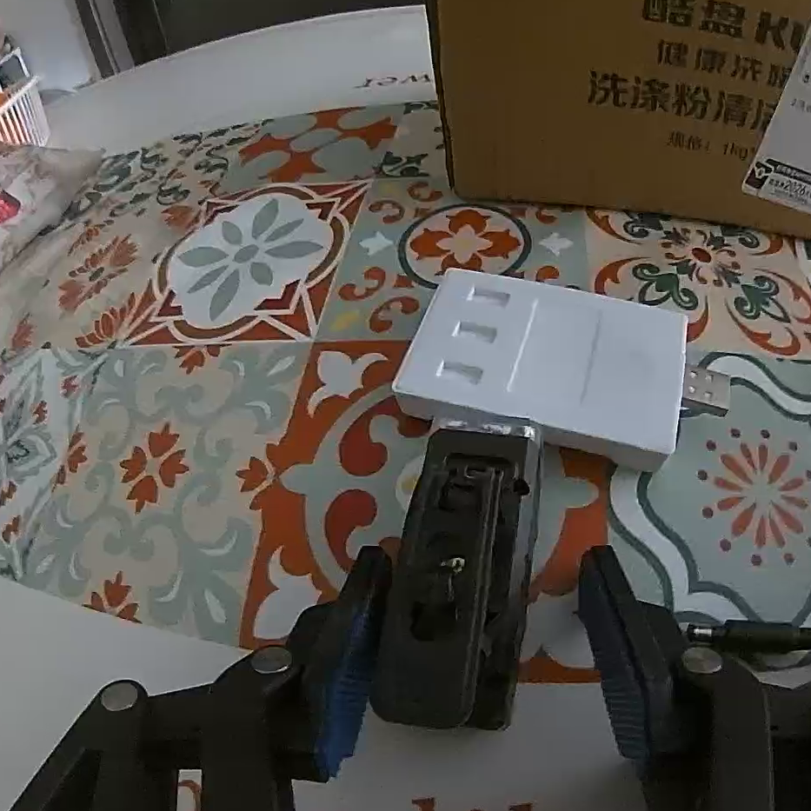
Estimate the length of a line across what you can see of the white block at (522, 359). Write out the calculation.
True size ~ 7.5 cm
Endpoints: (416, 334), (680, 396)
Apparent size = sqrt((680 - 416)**2 + (396 - 334)**2) = 271 px
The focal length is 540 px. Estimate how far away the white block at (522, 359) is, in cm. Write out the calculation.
Depth = focal length * true size / apparent size = 540 * 7.5 / 271 = 14.9 cm
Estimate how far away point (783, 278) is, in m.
0.184
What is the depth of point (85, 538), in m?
0.135
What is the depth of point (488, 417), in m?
0.137
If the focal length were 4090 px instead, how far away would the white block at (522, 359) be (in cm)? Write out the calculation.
Depth = focal length * true size / apparent size = 4090 * 7.5 / 271 = 113.2 cm
